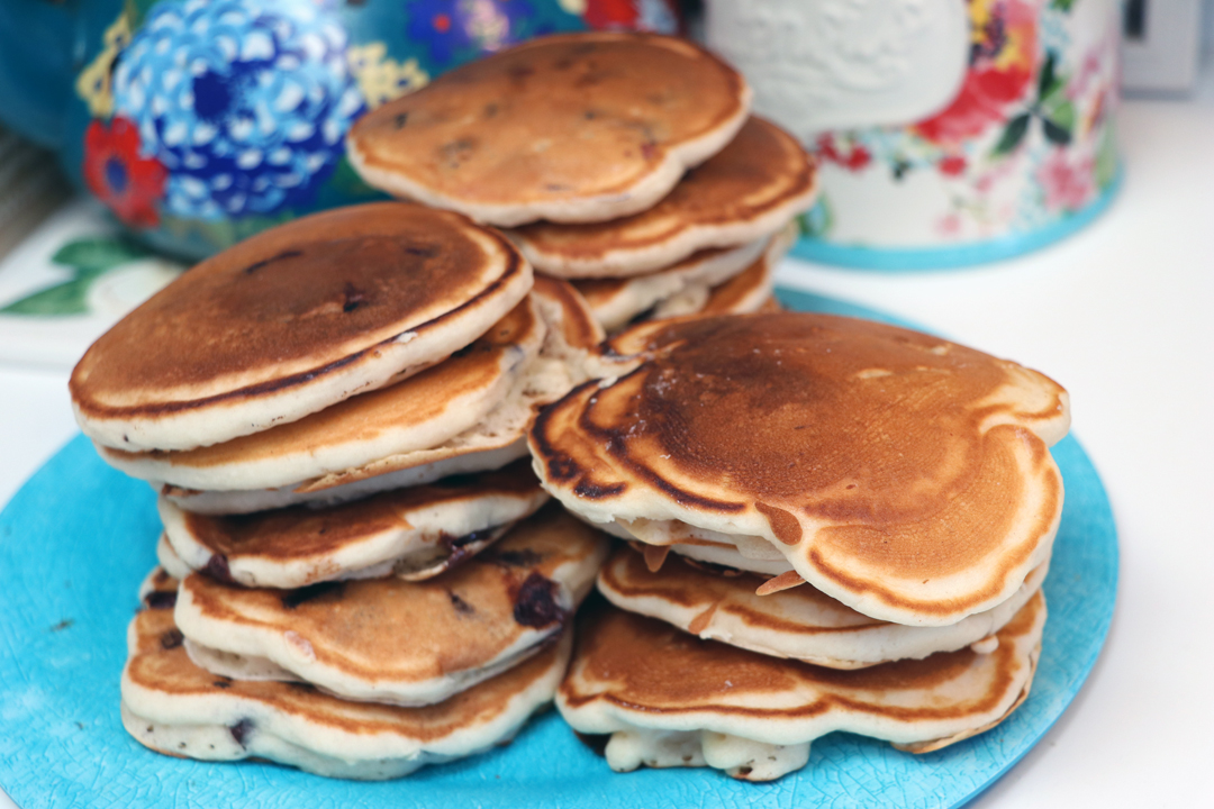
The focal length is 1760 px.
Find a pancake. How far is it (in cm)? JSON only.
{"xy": [821, 455], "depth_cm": 34.8}
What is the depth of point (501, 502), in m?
0.378
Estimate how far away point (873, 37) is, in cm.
51.2
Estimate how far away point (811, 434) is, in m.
0.353
